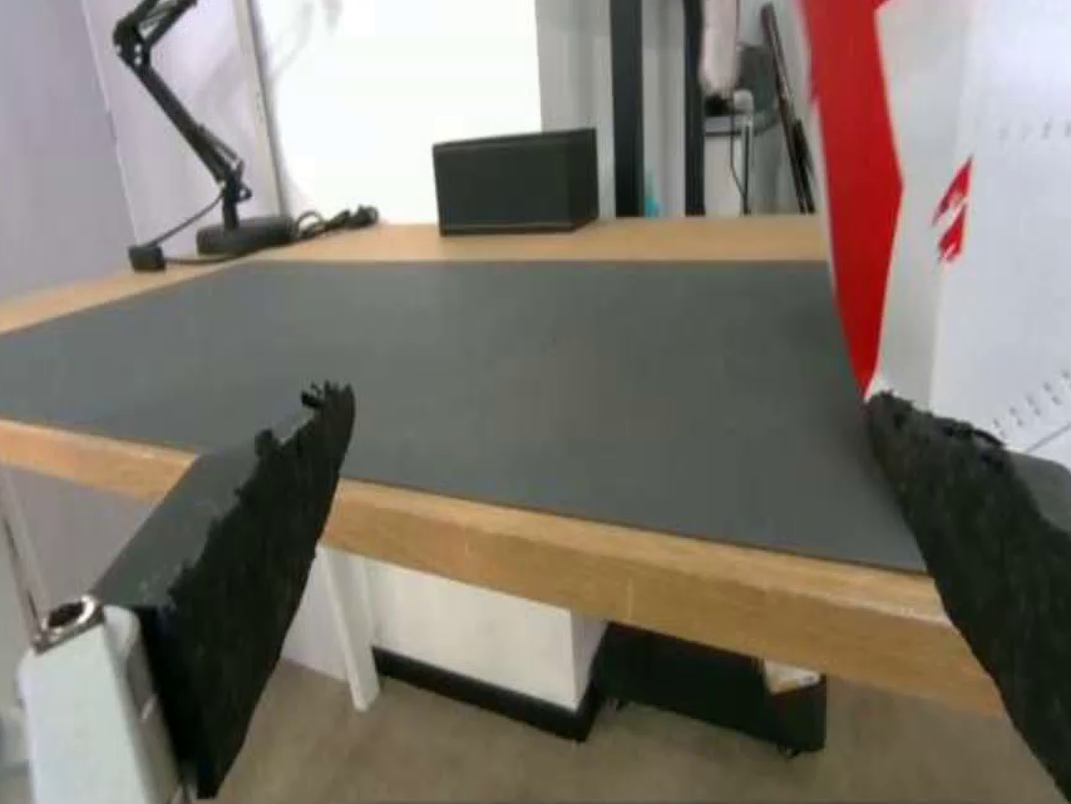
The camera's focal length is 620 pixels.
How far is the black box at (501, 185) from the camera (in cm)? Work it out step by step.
Physical size ≈ 22.4 cm
Edge pixels: (437, 192), (597, 177)
Size in pixels = √((597 − 437)² + (192 − 177)²) = 161 px
Depth = focal length × physical size ÷ size in pixels = 620 × 22.4 ÷ 161 = 86.3 cm
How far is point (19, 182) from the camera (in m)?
1.07
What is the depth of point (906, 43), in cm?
19.8
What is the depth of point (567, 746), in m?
1.21
